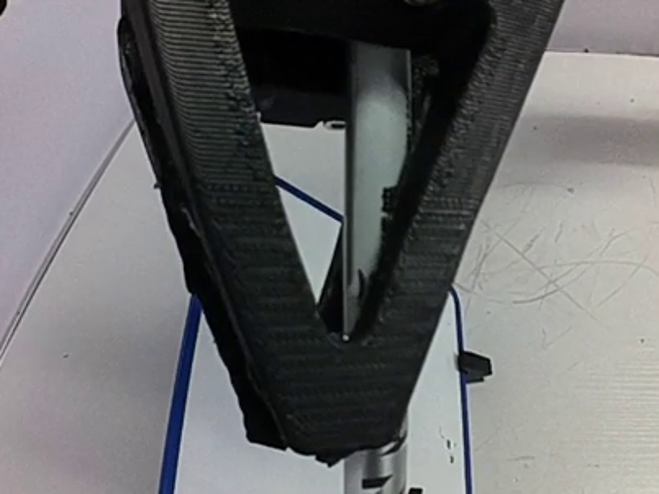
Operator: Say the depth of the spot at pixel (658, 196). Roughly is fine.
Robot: The distance between the camera and the spot at pixel (658, 196) comes out to 452 millimeters.
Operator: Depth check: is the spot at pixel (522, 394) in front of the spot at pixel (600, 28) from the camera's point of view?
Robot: yes
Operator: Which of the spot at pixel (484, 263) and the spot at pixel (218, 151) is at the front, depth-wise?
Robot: Checking the spot at pixel (484, 263) against the spot at pixel (218, 151), the one with less depth is the spot at pixel (218, 151).
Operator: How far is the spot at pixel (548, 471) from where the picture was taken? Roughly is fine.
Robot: The depth of the spot at pixel (548, 471) is 348 millimeters.
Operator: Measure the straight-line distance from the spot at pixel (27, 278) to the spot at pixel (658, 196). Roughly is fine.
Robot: Measured in 3D, the distance from the spot at pixel (27, 278) to the spot at pixel (658, 196) is 711 millimeters.
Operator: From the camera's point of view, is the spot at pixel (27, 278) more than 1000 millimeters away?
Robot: no
